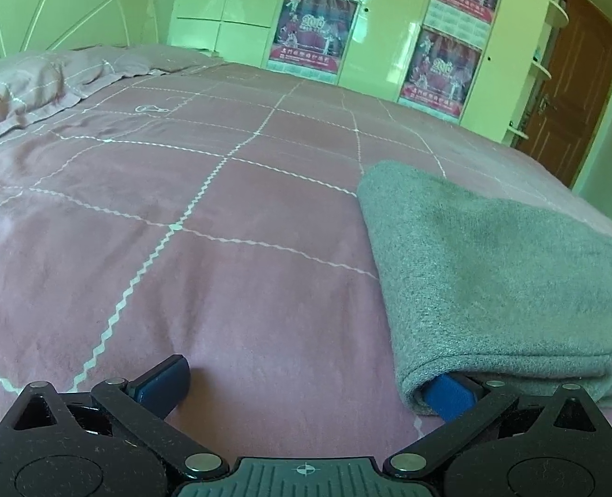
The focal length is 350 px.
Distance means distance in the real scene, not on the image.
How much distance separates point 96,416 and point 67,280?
11.5cm

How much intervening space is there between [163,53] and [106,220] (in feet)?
3.52

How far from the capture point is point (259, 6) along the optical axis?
1581 millimetres

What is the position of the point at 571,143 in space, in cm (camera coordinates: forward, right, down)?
(223.9, 220.6, -94.0)

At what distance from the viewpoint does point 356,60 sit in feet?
5.73

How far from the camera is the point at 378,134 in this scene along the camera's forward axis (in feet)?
2.11

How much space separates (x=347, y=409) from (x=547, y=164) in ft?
10.08

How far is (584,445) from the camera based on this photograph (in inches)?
1.97

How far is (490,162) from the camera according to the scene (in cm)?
80.7

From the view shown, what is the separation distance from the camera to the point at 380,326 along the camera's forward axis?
0.19 metres

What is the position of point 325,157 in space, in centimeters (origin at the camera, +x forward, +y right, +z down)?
(45.5, 2.6, -12.1)

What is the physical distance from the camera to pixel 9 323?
4.88 inches

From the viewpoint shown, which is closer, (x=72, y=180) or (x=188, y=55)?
(x=72, y=180)

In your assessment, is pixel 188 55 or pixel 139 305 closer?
pixel 139 305

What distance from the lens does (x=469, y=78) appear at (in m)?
1.74

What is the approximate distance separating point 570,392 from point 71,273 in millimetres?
228

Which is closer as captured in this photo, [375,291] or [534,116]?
[375,291]
